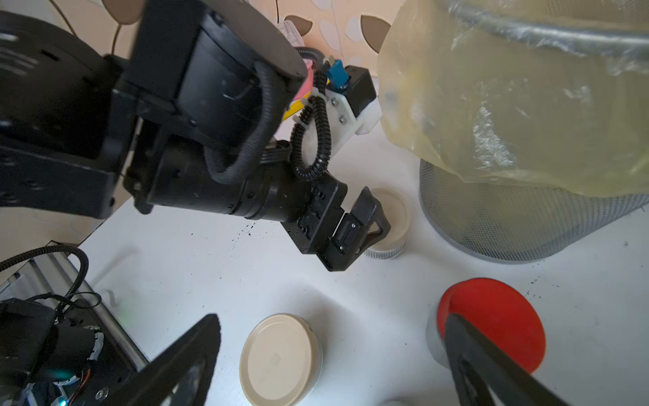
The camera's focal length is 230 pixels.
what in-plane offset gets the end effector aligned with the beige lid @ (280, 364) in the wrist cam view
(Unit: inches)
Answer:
Left: 2.1 inches and down: 6.7 inches
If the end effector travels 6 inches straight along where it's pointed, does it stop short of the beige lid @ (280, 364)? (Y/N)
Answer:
N
